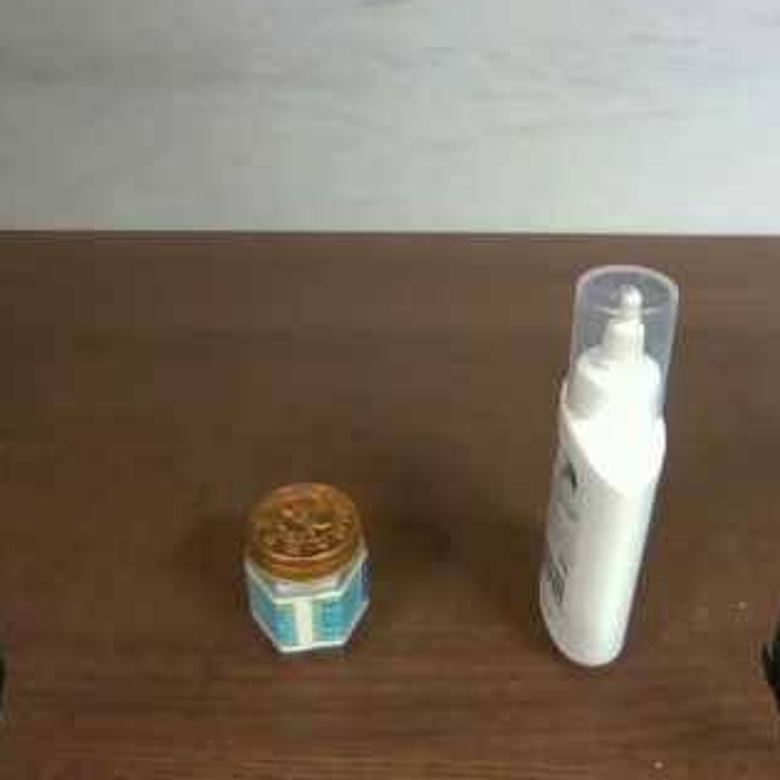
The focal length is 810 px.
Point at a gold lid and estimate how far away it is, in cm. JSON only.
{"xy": [305, 536], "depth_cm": 27.5}
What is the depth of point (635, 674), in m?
0.28
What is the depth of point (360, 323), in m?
0.51
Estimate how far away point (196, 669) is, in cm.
28.8
